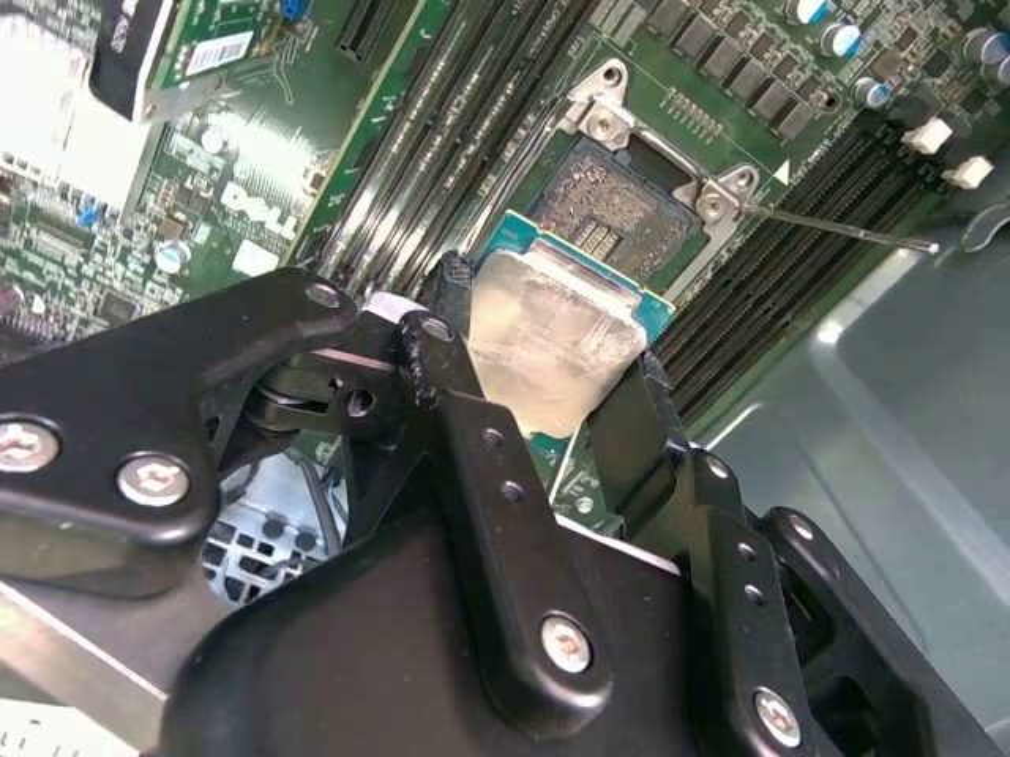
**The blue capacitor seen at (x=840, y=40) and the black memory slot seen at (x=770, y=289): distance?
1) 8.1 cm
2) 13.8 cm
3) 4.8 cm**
1

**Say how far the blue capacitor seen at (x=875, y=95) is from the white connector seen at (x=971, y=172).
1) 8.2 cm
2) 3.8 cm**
2

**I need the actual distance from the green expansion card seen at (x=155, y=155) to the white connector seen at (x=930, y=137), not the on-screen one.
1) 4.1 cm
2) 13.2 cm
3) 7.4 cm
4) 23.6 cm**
4

